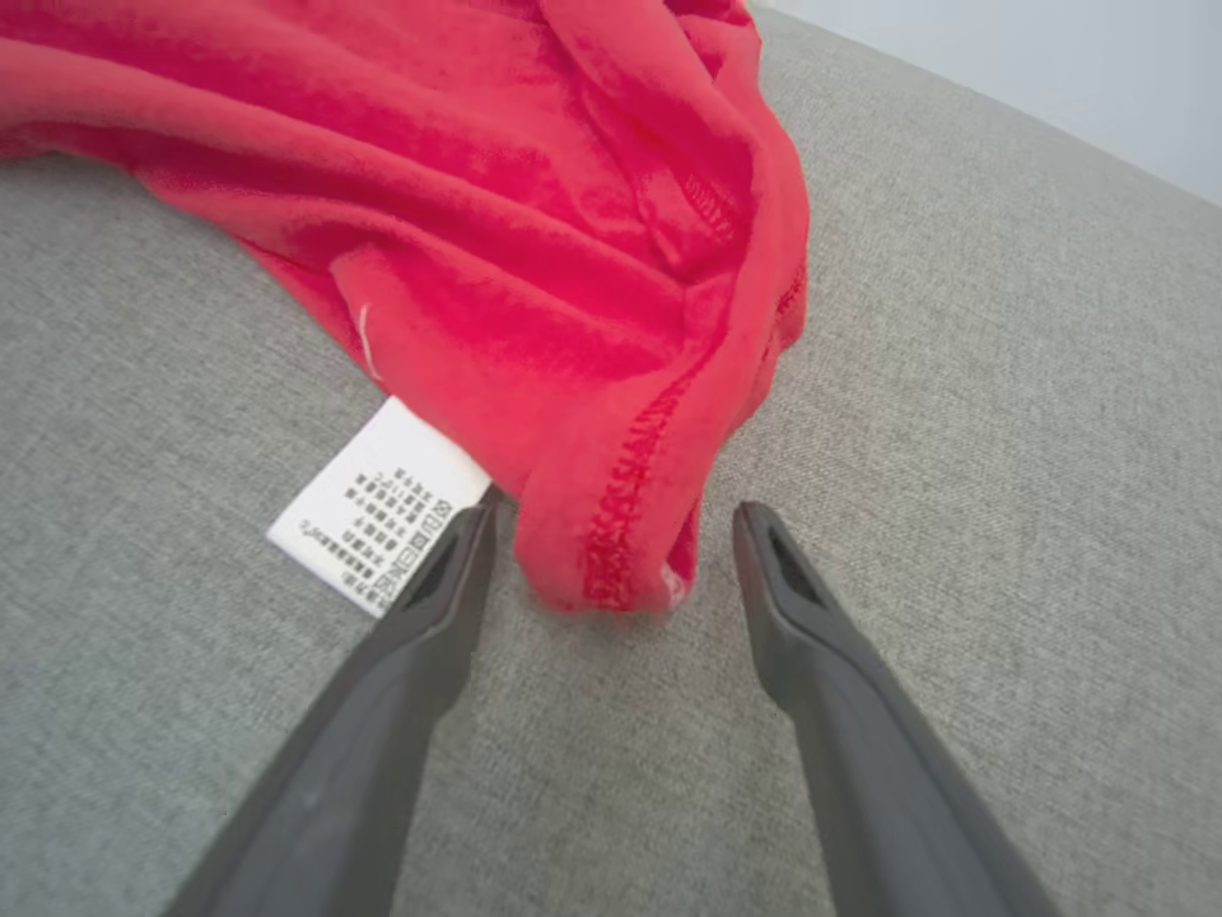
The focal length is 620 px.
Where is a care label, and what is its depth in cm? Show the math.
Position in the image: (381, 502)
Opposite edges: (320, 578), (441, 434)
Span in pixels = √((441 - 320)² + (578 - 434)²) = 188 px
Actual span ≈ 3.5 cm
Distance = focal length · actual span / span in pixels = 620 · 3.5 / 188 = 11.5 cm
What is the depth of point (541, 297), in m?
0.132
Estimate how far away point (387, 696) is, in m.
0.076
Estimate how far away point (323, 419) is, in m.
0.126
